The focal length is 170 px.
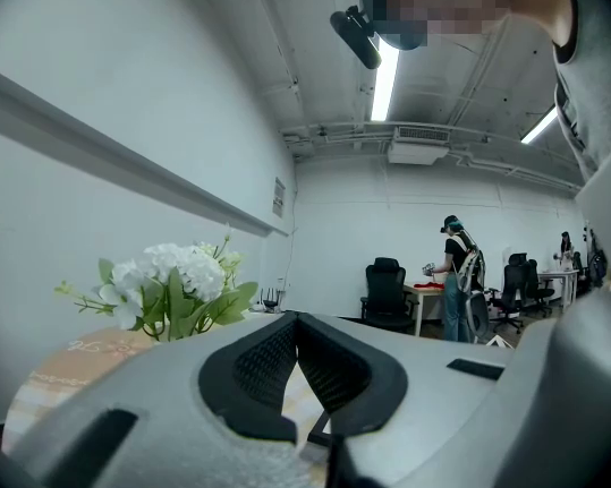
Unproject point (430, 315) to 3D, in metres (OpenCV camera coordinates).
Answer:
(2.132, 1.249, 2.502)

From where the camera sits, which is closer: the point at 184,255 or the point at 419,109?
the point at 184,255

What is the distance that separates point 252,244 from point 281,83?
193.5cm

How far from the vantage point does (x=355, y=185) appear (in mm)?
2807

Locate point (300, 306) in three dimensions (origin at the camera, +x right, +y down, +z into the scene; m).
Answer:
(-0.072, 1.070, 2.853)

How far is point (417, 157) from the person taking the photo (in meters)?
2.318

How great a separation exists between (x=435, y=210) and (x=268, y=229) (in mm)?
2832

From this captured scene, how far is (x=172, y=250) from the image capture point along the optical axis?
0.129 metres

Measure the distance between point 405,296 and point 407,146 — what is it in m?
2.167

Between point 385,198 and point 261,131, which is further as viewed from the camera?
point 385,198

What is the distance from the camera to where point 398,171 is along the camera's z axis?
2677 mm

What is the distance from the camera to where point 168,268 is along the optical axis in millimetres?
118

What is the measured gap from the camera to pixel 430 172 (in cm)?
257.6

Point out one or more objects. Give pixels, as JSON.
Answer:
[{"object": "person", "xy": [458, 277]}]

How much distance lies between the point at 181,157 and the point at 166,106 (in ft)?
1.118

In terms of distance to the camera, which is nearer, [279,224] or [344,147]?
[279,224]

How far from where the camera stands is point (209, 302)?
0.481ft

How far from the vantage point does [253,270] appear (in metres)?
2.088
